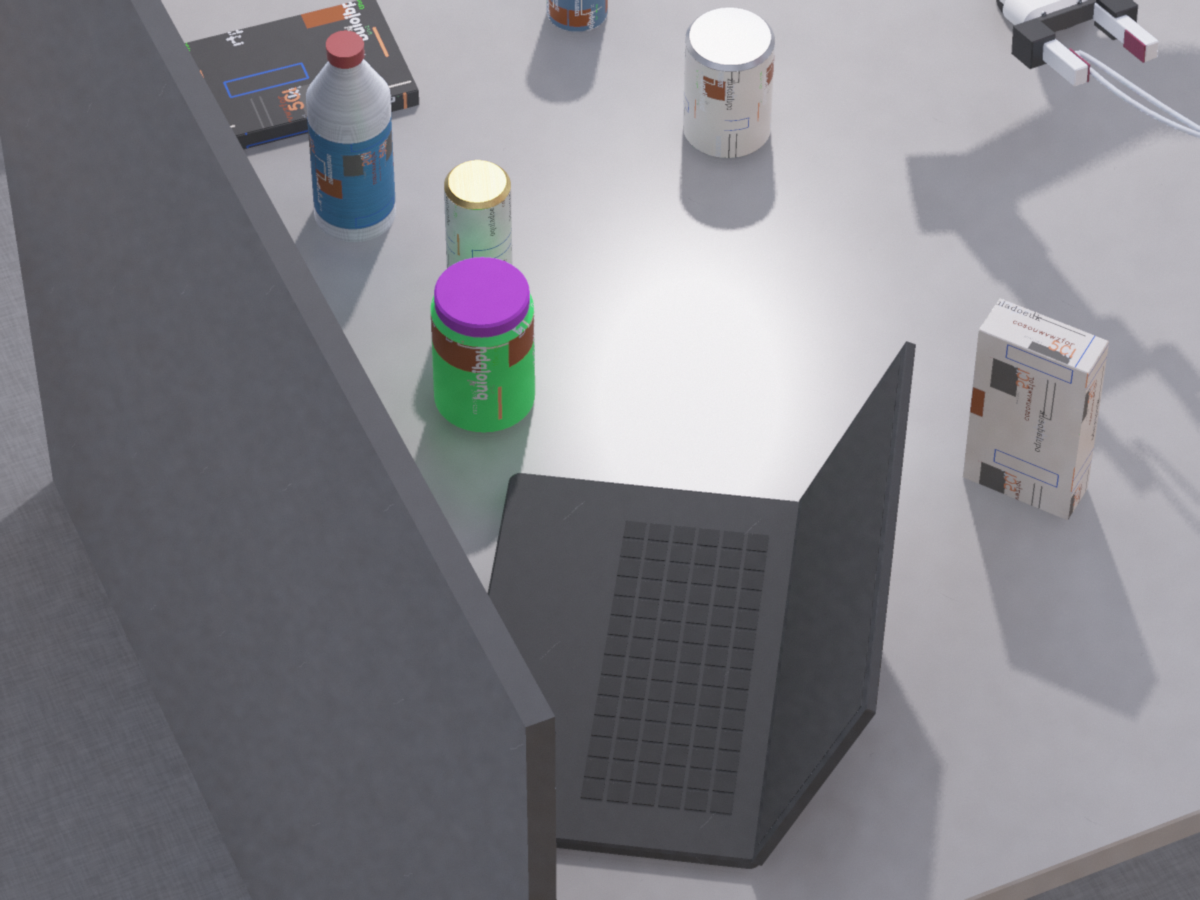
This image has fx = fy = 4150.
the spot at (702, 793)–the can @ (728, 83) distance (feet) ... 2.2
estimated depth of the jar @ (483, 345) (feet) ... 10.5
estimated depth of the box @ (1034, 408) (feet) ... 10.3
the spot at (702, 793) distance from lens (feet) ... 10.0
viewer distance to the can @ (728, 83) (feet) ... 11.1
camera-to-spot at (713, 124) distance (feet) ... 11.3
